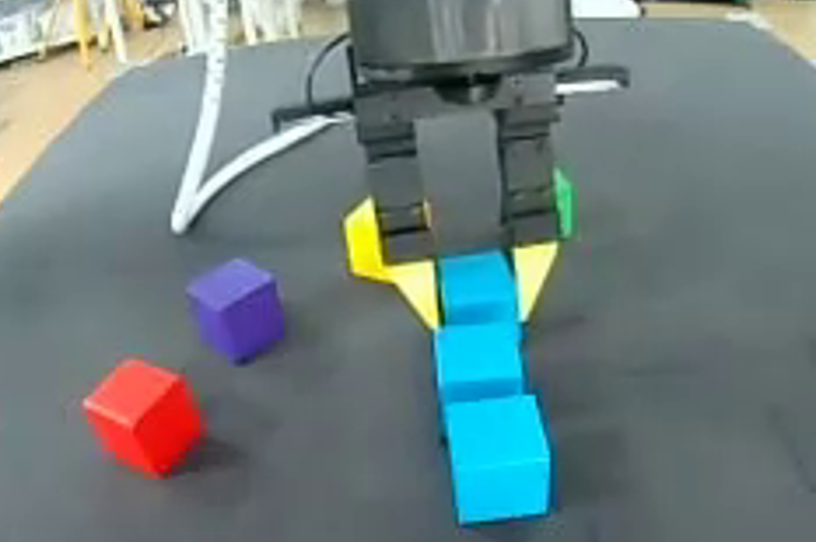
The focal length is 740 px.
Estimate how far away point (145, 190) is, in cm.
45.6
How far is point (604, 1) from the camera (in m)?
2.367
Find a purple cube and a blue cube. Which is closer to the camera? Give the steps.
Purple cube: at (239, 305), depth ≈ 30.2 cm
Blue cube: at (495, 438), depth ≈ 23.6 cm
Comparison: 23.6 < 30.2
Closer: blue cube
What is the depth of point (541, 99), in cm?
26.1
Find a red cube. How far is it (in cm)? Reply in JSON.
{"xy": [145, 421], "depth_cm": 25.2}
